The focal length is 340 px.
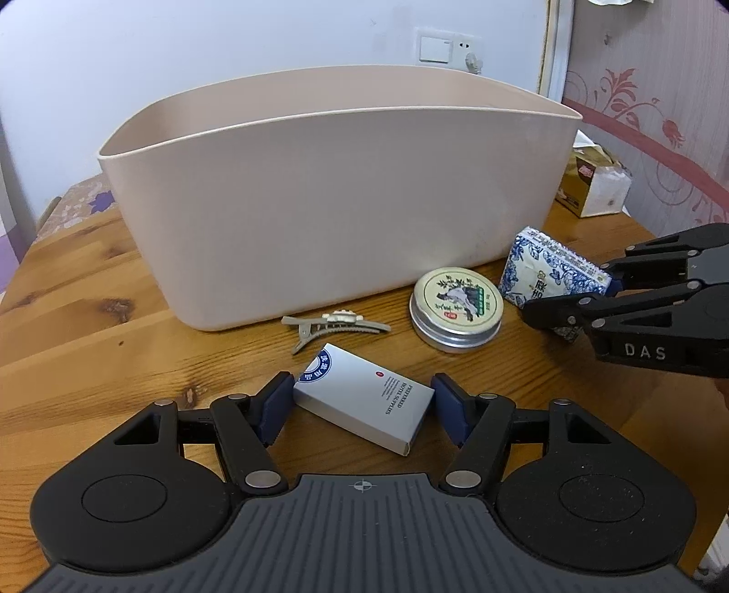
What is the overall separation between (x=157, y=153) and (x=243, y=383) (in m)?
0.120

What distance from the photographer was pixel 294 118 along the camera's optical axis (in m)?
0.109

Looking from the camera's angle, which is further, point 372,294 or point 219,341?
point 372,294

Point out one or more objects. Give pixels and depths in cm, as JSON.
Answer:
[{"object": "beige plastic bin", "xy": [337, 200], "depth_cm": 14.4}, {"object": "beige hair clip", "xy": [336, 321], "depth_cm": 18.5}, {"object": "gold tissue box", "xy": [592, 187], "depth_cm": 27.9}, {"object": "round tin", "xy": [455, 307], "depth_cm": 18.3}, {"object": "blue-and-white tissue pack", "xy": [547, 273], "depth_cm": 17.9}, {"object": "wooden table", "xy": [90, 319], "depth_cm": 19.8}]

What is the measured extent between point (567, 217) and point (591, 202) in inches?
1.34

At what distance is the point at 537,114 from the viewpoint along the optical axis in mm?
143

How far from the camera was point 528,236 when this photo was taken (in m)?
0.185

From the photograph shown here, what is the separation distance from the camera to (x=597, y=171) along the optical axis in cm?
26.7

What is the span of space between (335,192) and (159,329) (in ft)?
0.486

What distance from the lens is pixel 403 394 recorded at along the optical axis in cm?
14.0

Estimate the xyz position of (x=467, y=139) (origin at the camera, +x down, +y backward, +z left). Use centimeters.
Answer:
(-7.4, -14.1, -4.9)

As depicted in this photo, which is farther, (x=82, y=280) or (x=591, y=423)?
(x=82, y=280)

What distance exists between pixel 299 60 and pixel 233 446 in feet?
1.988

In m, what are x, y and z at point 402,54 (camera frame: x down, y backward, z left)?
(-0.475, -0.530, -0.075)

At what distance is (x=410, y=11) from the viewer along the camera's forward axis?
46.8cm

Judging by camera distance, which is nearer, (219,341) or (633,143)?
(219,341)

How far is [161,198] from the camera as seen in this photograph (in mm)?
115

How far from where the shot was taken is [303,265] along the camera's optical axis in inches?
6.55
